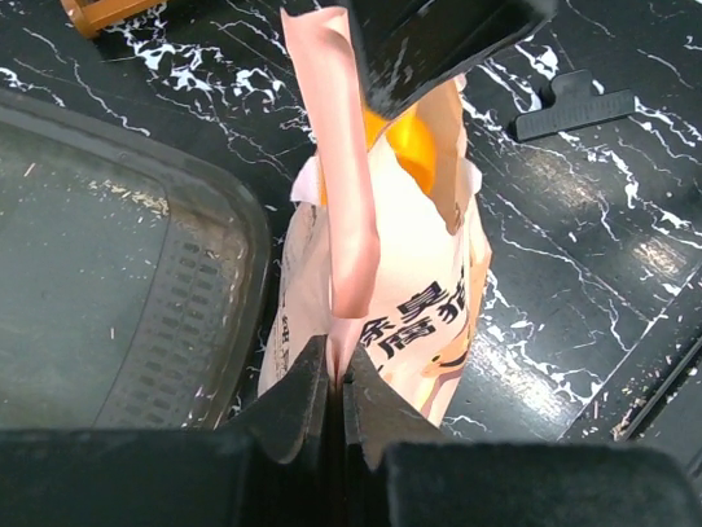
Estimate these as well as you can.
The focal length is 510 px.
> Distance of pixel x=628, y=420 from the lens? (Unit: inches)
15.5in.
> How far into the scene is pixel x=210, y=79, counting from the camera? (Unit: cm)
43.9cm.
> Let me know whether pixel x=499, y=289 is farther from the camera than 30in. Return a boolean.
False
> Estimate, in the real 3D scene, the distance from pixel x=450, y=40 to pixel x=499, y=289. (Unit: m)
0.275m.
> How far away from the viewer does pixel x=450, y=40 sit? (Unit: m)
0.158m.
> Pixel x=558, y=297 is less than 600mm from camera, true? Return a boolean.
True
